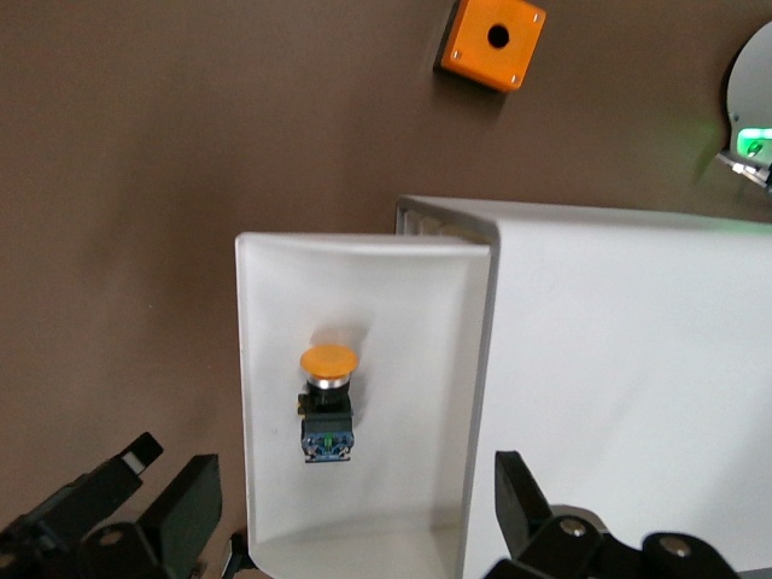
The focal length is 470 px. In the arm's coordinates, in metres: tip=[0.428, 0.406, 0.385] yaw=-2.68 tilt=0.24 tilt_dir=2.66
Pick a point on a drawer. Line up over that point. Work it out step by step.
Drawer: at (270, 362)
Spot straight below the gripper: (334, 302)
Error right in the picture ~ -0.048 m
Error up in the picture ~ -0.040 m
Picture right, in the arm's axes = (cos(yaw), sin(yaw)) = (cos(-2.68), sin(-2.68)) = (-0.895, -0.445)
Picture up, in the arm's axes = (-sin(yaw), cos(yaw)) = (0.445, -0.895)
Move = error right * picture right + error up * picture up = -0.048 * (-0.895, -0.445) + (-0.040) * (0.445, -0.895) = (0.025, 0.057) m
Goal = tip + move = (0.428, 0.406) + (0.025, 0.057) = (0.453, 0.463) m
Distance to move = sqrt(0.025**2 + 0.057**2) = 0.062 m
Lined up to begin with (within 0.02 m)? 0.062 >= 0.02, so no
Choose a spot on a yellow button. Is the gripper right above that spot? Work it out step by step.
Yellow button: at (327, 401)
Spot straight below the gripper: (334, 302)
Error right in the picture ~ -0.009 m
Error up in the picture ~ -0.059 m
Picture right, in the arm's axes = (cos(yaw), sin(yaw)) = (cos(-2.68), sin(-2.68)) = (-0.895, -0.445)
Picture up, in the arm's axes = (-sin(yaw), cos(yaw)) = (0.445, -0.895)
Move = error right * picture right + error up * picture up = -0.009 * (-0.895, -0.445) + (-0.059) * (0.445, -0.895) = (-0.018, 0.057) m
Goal = tip + move = (0.428, 0.406) + (-0.018, 0.057) = (0.410, 0.463) m
Distance to move = sqrt((-0.018)**2 + 0.057**2) = 0.060 m
Lined up (within 0.02 m)? 0.060 >= 0.02, so no
